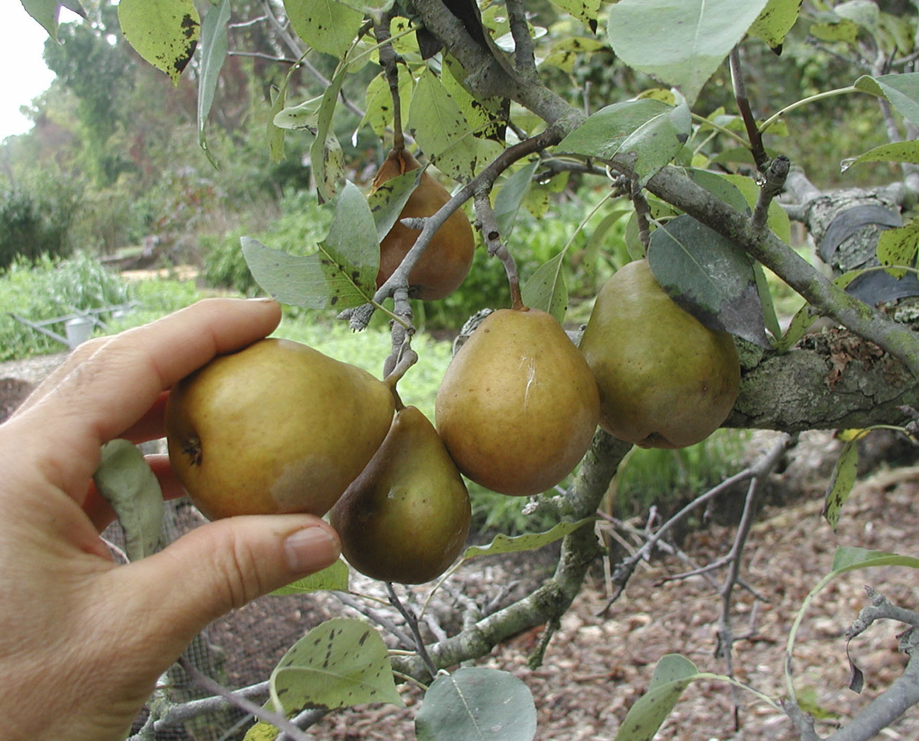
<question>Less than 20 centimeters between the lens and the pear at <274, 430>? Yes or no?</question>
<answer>No.</answer>
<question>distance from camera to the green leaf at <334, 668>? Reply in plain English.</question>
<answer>The green leaf at <334, 668> appears at a camera distance of 40.9 centimeters.</answer>
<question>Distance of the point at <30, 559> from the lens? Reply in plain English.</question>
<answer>Looking through the camera, the point at <30, 559> is about 35.0 centimeters away.</answer>
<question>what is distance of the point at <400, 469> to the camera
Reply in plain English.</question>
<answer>Looking through the camera, the point at <400, 469> is about 38.0 centimeters away.</answer>
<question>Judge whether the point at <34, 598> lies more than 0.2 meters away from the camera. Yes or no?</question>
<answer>Yes.</answer>
